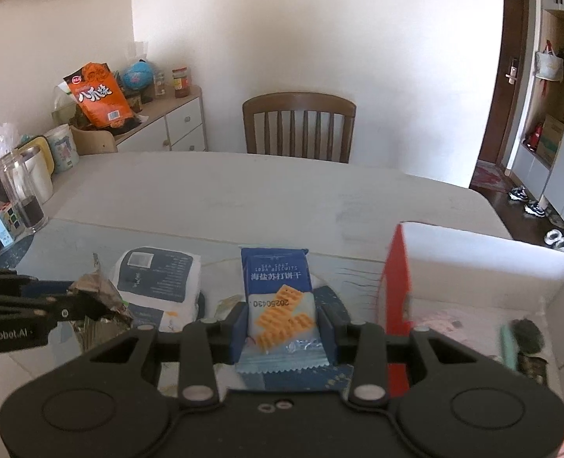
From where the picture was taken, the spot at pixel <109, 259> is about 39 cm away.
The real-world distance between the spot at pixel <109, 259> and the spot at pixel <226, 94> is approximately 102 cm.
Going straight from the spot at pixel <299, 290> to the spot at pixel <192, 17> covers 131 cm.
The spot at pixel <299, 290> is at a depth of 16 cm.
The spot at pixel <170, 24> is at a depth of 99 cm.
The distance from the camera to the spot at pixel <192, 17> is 97 cm.
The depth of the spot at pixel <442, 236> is 27 cm.
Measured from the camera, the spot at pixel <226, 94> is 118 cm away.
